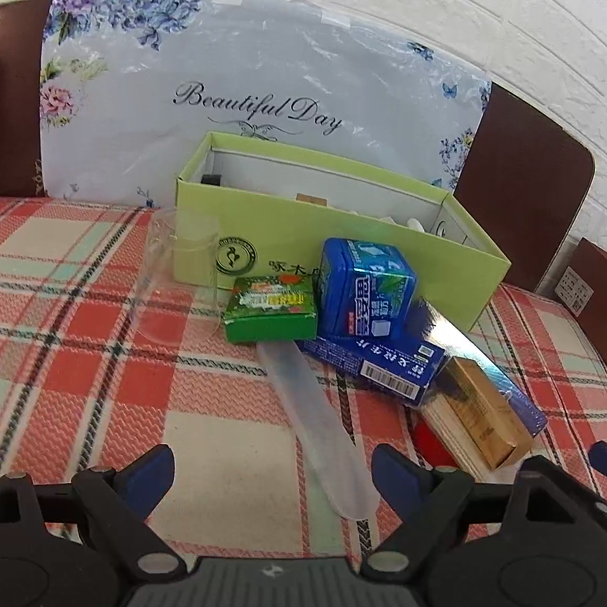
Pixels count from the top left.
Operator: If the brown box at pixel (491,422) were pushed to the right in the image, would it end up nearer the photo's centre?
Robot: No
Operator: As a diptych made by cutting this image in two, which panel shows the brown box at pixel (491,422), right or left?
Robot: Right
